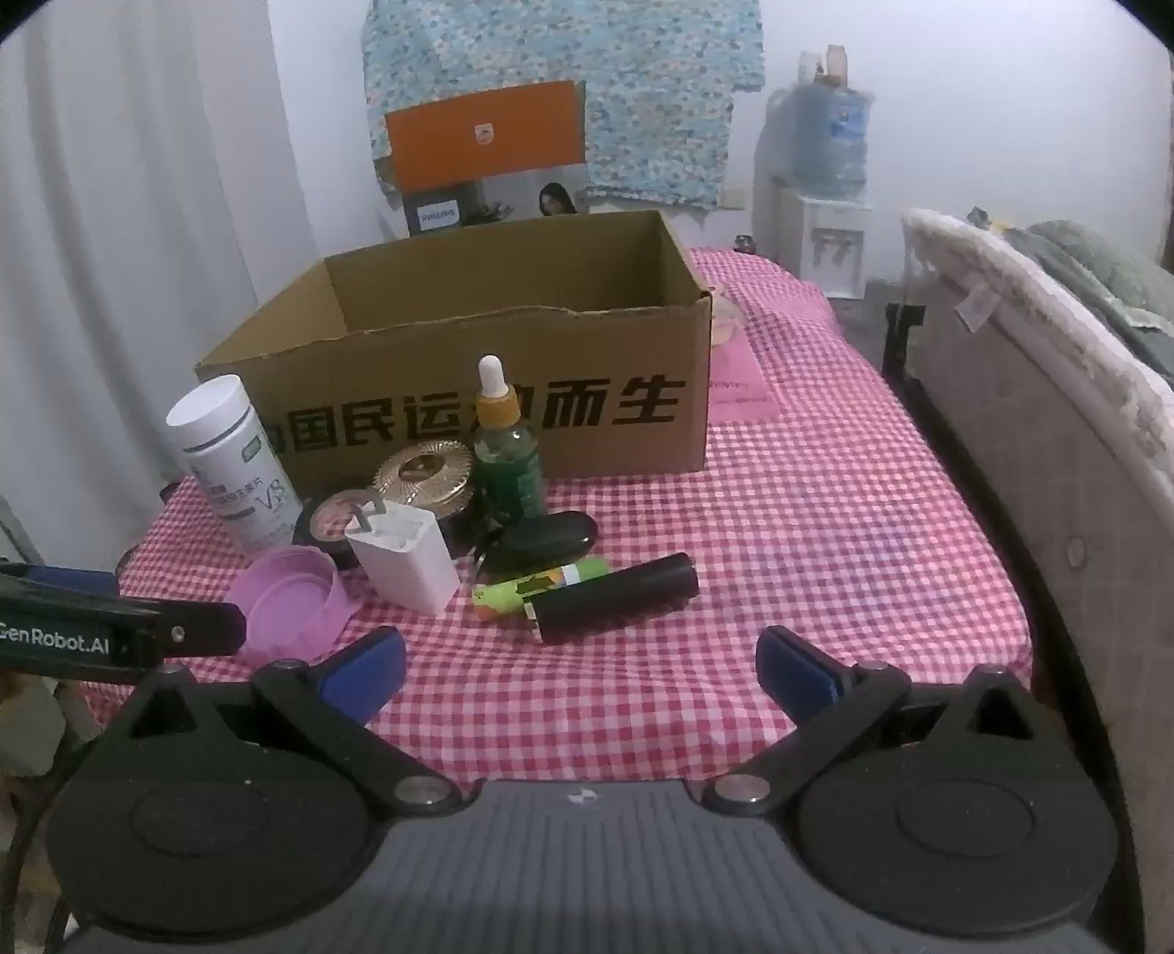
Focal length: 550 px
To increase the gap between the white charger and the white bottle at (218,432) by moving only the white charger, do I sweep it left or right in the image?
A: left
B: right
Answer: B
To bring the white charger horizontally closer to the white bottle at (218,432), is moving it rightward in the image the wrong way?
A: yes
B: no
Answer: A
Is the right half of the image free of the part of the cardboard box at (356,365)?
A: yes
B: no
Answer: A
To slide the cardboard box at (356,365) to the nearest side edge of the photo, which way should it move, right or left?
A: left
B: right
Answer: A
